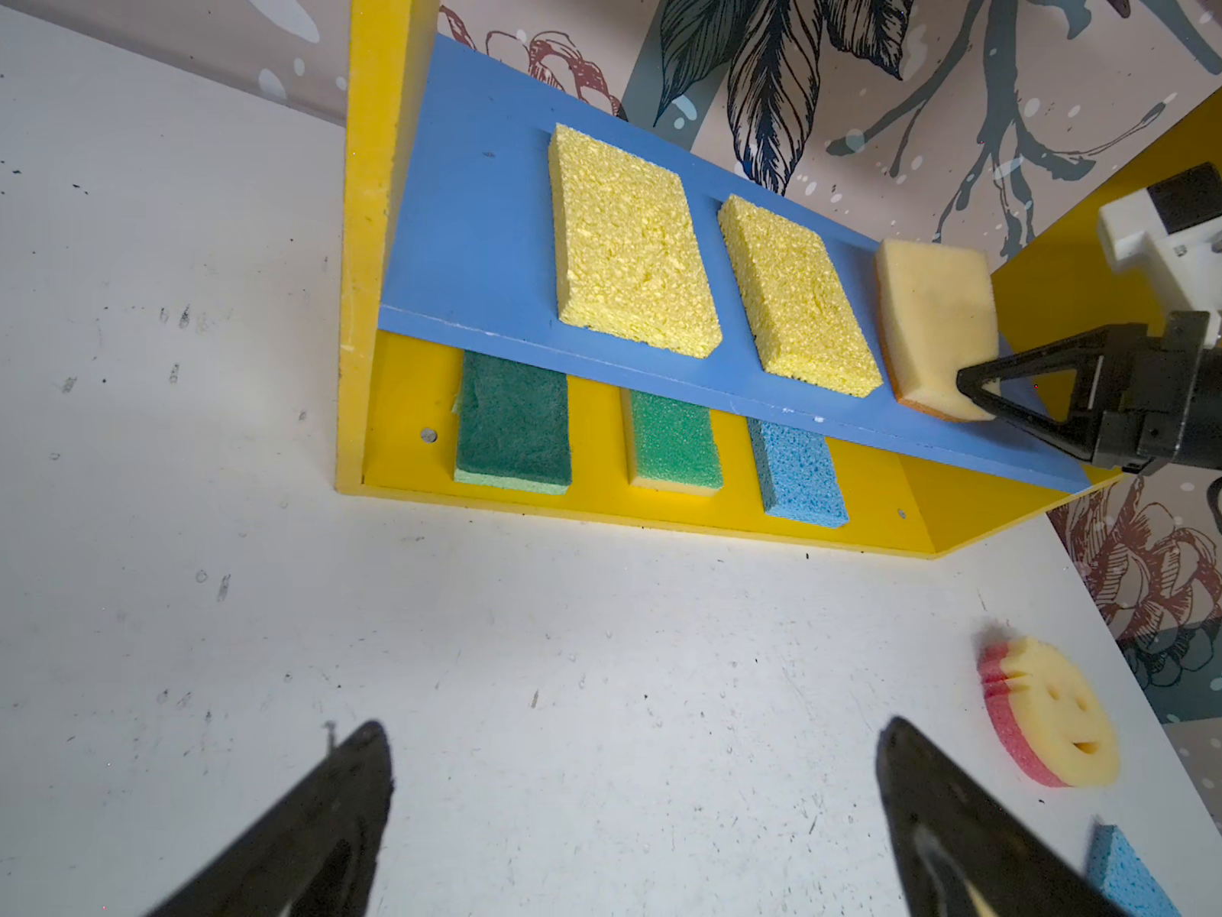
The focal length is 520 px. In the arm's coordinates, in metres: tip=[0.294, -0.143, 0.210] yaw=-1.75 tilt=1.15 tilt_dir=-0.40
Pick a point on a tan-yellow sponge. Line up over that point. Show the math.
Tan-yellow sponge: pixel (632, 272)
Where the gripper would land: (438, 806)
Offset right in the picture ≈ 0.017 m
Offset up in the picture ≈ 0.182 m
Picture right, in the arm's axes = (cos(yaw), sin(yaw)) = (cos(-1.75), sin(-1.75)) = (-0.178, -0.984)
Picture up, in the arm's axes = (-sin(yaw), cos(yaw)) = (0.984, -0.178)
Move = offset right × picture right + offset up × picture up = 0.017 × (-0.178, -0.984) + 0.182 × (0.984, -0.178) = (0.176, -0.049) m
Goal = tip + move = (0.294, -0.143) + (0.176, -0.049) = (0.470, -0.192) m
Distance to move = √(0.176² + (-0.049)²) = 0.183 m
Already lined up (within 0.02 m)? 0.183 ≥ 0.02, so no
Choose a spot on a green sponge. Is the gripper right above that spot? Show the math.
Green sponge: pixel (515, 399)
Where the gripper would land: (438, 806)
Offset right in the picture ≈ -0.002 m
Offset up in the picture ≈ 0.203 m
Picture right, in the arm's axes = (cos(yaw), sin(yaw)) = (cos(-1.75), sin(-1.75)) = (-0.178, -0.984)
Picture up, in the arm's axes = (-sin(yaw), cos(yaw)) = (0.984, -0.178)
Move = offset right × picture right + offset up × picture up = -0.002 × (-0.178, -0.984) + 0.203 × (0.984, -0.178) = (0.200, -0.034) m
Goal = tip + move = (0.294, -0.143) + (0.200, -0.034) = (0.494, -0.177) m
Distance to move = √(0.200² + (-0.034)²) = 0.203 m
Lined up (within 0.02 m)? 0.203 ≥ 0.02, so no
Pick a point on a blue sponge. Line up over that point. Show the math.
Blue sponge: pixel (795, 463)
Where the gripper would land: (438, 806)
Offset right in the picture ≈ 0.234 m
Offset up in the picture ≈ 0.229 m
Picture right, in the arm's axes = (cos(yaw), sin(yaw)) = (cos(-1.75), sin(-1.75)) = (-0.178, -0.984)
Picture up, in the arm's axes = (-sin(yaw), cos(yaw)) = (0.984, -0.178)
Move = offset right × picture right + offset up × picture up = 0.234 × (-0.178, -0.984) + 0.229 × (0.984, -0.178) = (0.184, -0.271) m
Goal = tip + move = (0.294, -0.143) + (0.184, -0.271) = (0.478, -0.414) m
Distance to move = √(0.184² + (-0.271)²) = 0.328 m
Already lined up (within 0.02 m)? 0.328 ≥ 0.02, so no
